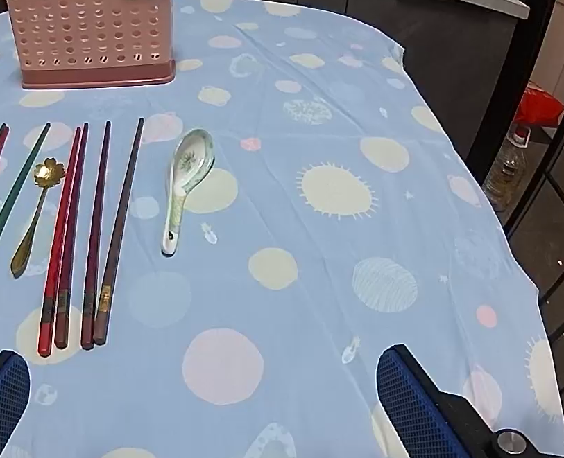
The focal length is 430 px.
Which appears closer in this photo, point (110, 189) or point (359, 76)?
point (110, 189)

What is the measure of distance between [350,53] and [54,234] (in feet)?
1.54

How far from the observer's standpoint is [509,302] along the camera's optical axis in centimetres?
30.5

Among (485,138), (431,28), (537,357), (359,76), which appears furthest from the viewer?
(485,138)

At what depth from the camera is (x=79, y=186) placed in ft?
1.04

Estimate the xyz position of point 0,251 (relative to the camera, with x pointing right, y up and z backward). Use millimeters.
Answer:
(-202, -16, -263)

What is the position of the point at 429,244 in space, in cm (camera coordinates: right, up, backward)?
(11.9, -1.2, -33.2)

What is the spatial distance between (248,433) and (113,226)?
6.85 inches

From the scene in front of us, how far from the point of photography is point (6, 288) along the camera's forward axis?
24.4cm

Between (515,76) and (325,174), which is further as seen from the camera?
(515,76)

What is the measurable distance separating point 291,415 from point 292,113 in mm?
305

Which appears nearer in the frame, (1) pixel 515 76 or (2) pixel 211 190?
(2) pixel 211 190

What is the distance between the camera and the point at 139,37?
1.335ft

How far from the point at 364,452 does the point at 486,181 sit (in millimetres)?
1500

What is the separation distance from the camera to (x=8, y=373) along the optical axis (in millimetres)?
87

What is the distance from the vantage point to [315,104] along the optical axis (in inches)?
17.78

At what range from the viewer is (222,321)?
10.13 inches

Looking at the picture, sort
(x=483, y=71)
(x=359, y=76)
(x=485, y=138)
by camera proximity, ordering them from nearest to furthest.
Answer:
(x=359, y=76) < (x=483, y=71) < (x=485, y=138)

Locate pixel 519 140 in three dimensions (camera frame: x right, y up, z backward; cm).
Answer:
(87.7, 31.6, -137.4)

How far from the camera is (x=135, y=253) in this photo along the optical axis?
0.28 meters

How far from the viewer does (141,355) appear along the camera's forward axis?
9.14 inches

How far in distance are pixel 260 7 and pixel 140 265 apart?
532mm

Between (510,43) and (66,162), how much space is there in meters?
1.18
